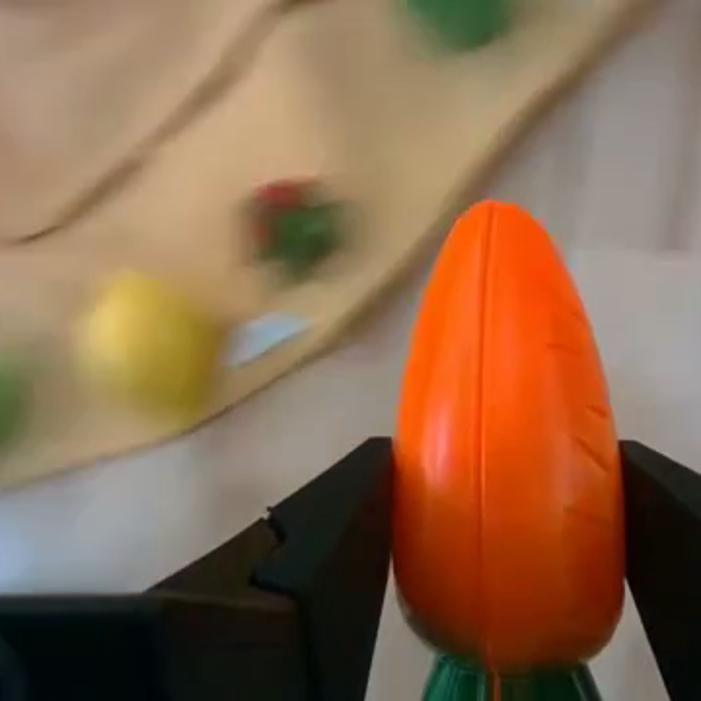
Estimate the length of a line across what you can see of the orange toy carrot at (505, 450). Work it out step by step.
Real size ~ 3.4 cm
Opposite edges: (394, 450), (618, 450)
Size in pixels = 618 - 394 = 224 px
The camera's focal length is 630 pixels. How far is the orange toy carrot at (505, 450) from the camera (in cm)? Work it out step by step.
Distance = focal length * real size / size in pixels = 630 * 3.4 / 224 = 9.6 cm
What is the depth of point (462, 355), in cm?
9.6
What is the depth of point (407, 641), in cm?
23.5
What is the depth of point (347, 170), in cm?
24.8
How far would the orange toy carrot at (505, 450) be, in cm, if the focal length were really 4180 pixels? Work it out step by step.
Distance = focal length * real size / size in pixels = 4180 * 3.4 / 224 = 63.4 cm
